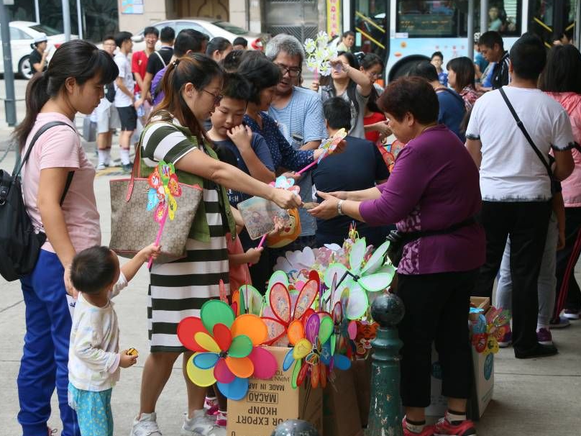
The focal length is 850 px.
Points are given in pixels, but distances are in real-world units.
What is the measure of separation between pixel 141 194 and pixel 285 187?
0.66 meters

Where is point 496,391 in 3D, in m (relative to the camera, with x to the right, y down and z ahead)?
(1.14, 0.95, 4.65)

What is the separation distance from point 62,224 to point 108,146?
372 inches

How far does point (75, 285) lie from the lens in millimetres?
3280

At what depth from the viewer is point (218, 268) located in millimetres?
3757

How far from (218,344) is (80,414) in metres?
0.62

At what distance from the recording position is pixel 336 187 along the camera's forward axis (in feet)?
15.4

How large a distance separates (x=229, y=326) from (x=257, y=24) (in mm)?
26805

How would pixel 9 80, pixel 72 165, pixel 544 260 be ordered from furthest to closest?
pixel 9 80
pixel 544 260
pixel 72 165

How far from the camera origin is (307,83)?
24.4 metres

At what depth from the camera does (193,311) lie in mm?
3729

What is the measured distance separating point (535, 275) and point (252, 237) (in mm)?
1873

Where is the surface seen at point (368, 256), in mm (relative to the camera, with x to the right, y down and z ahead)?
(376, 186, 4083)

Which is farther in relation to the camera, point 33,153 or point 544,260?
point 544,260

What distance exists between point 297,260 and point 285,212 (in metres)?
0.37

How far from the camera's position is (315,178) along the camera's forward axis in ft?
15.7

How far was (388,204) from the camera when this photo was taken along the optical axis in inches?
145

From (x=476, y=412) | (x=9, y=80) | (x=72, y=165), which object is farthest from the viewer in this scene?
(x=9, y=80)

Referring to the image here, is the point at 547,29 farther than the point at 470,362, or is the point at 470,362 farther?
the point at 547,29

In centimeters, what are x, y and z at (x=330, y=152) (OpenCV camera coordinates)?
(20, -32, 417)

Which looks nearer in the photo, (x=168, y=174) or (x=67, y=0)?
(x=168, y=174)

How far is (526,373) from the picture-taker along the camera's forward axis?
491cm

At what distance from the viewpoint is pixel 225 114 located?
4036mm
